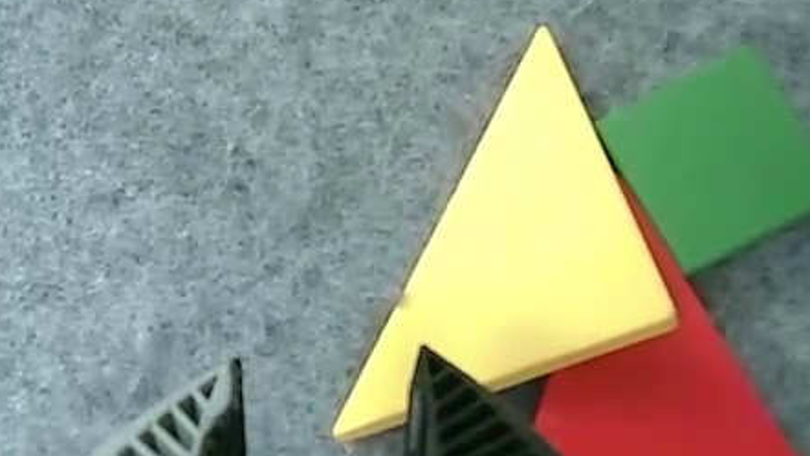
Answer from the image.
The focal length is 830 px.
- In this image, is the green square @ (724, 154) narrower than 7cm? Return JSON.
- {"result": true}
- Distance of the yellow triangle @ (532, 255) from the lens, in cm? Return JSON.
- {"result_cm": 15.8}
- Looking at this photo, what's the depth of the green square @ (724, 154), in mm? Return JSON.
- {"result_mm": 162}
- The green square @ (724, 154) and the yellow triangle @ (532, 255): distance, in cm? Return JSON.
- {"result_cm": 4.3}
